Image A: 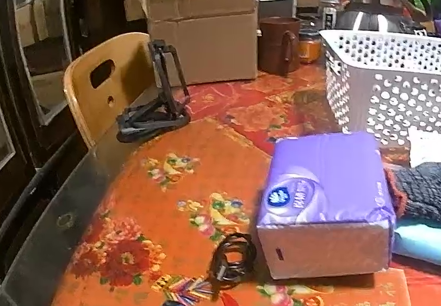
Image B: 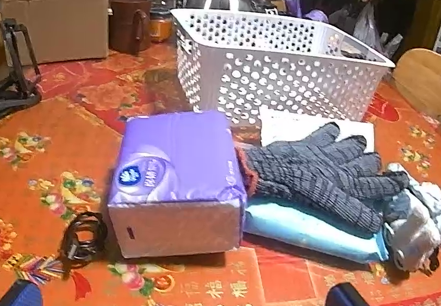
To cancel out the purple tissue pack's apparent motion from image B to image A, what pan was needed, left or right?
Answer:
Right
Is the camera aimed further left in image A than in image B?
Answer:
Yes
